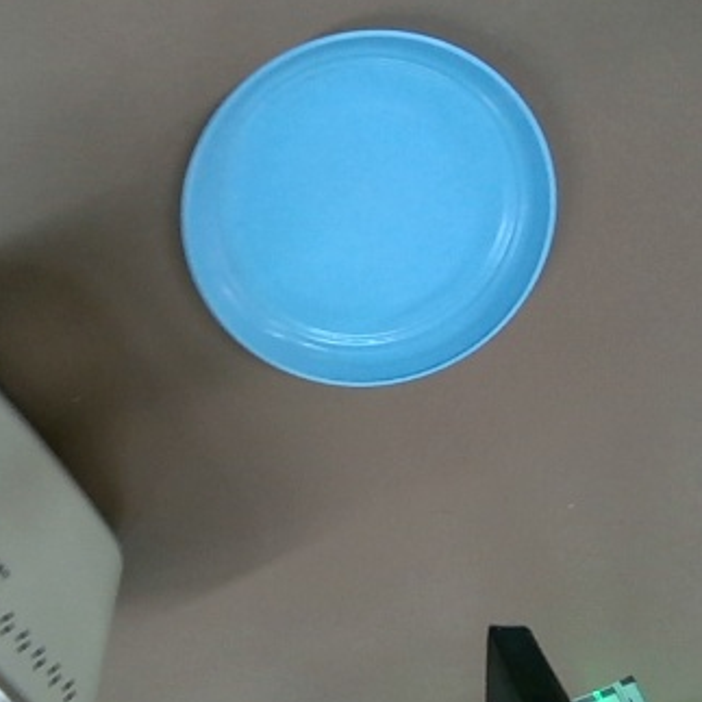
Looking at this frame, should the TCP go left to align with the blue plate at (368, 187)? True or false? false
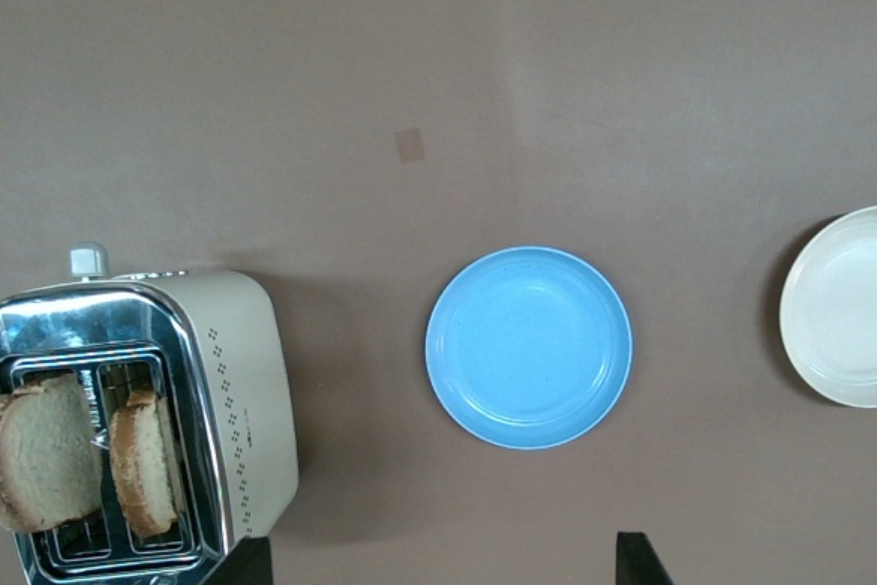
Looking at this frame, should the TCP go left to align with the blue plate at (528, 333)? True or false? false
